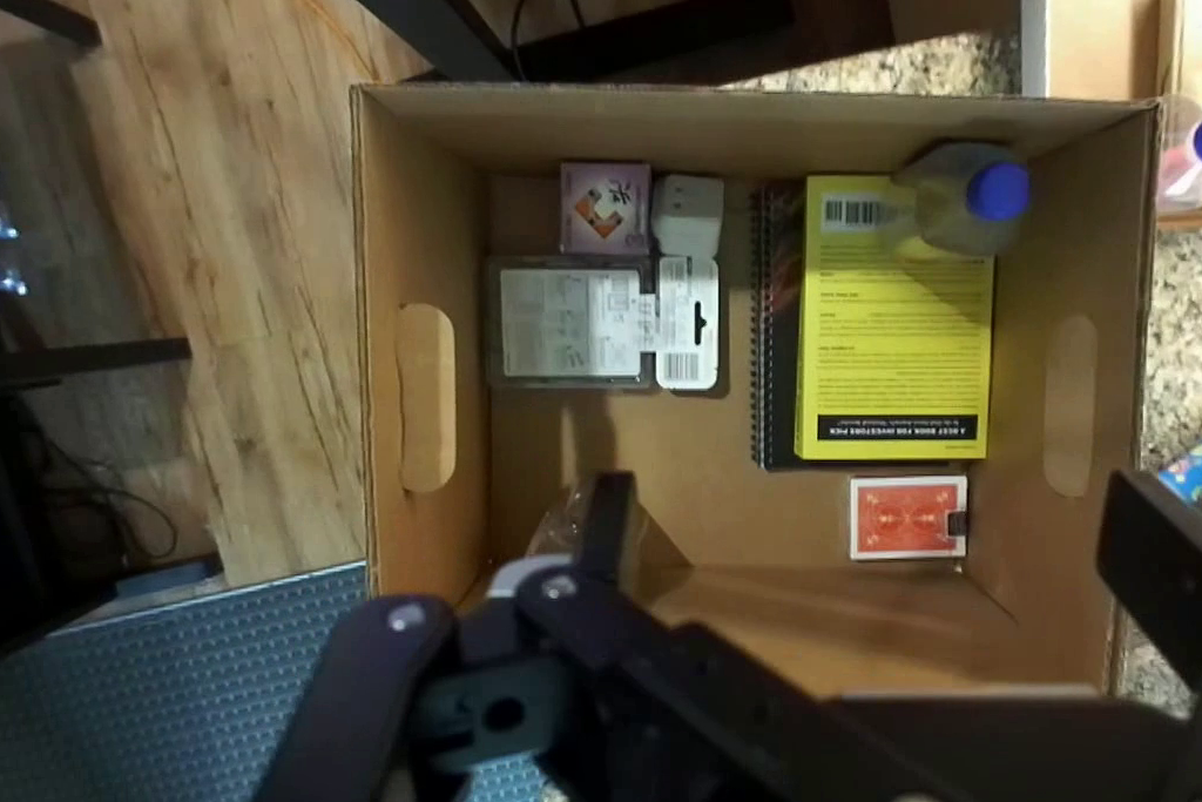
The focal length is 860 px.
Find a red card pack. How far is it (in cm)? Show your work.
Position in the image: (907, 518)
Edge pixels: (849, 519), (967, 517)
Size in pixels = √((967 − 849)² + (519 − 517)²) = 118 px
Real size ≈ 9.2 cm
Depth = focal length × real size ÷ size in pixels = 860 × 9.2 ÷ 118 = 67.1 cm
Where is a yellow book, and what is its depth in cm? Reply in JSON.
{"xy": [897, 351], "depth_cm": 63.4}
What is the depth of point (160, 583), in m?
1.521
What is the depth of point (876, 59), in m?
0.642
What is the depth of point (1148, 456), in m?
0.688
